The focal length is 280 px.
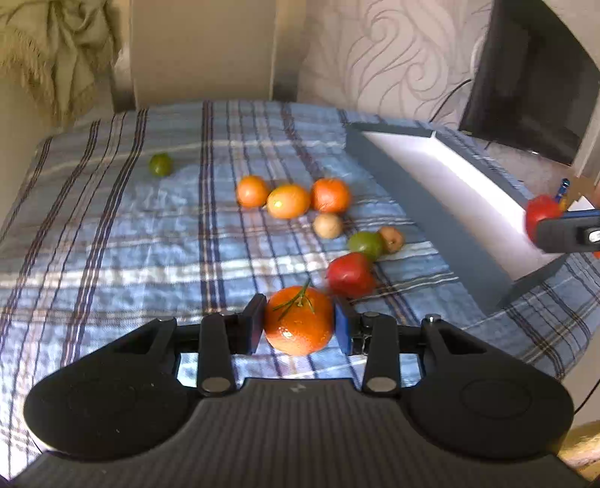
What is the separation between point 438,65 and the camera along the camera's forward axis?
57.2 centimetres

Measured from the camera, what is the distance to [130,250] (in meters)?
0.206

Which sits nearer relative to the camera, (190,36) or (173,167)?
(173,167)

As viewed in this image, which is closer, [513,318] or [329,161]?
[513,318]

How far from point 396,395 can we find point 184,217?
0.765 ft

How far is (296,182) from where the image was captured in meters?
0.305

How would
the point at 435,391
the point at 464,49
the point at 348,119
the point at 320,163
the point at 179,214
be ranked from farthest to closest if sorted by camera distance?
the point at 464,49 > the point at 348,119 > the point at 320,163 > the point at 179,214 > the point at 435,391

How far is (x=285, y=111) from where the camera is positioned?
42.7 cm

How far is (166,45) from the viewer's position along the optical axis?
1.303ft

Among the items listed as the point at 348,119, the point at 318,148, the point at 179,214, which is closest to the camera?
the point at 179,214

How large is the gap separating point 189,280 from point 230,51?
1.512 feet

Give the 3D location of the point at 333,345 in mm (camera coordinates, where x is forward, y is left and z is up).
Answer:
(161, -21, -67)

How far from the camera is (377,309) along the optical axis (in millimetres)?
187

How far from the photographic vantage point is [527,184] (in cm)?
96.4

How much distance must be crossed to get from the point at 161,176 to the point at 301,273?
20.2 cm

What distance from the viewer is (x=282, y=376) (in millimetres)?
144

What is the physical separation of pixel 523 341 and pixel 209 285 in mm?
252

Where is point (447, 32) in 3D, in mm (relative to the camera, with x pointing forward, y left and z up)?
(503, -382, 526)

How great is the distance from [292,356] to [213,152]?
27.8cm

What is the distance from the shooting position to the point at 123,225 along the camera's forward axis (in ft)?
0.741

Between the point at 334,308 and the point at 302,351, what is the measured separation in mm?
27

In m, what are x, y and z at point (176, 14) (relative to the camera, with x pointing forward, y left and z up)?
(0.359, 0.227, 0.410)

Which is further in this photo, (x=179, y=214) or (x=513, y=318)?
(x=179, y=214)
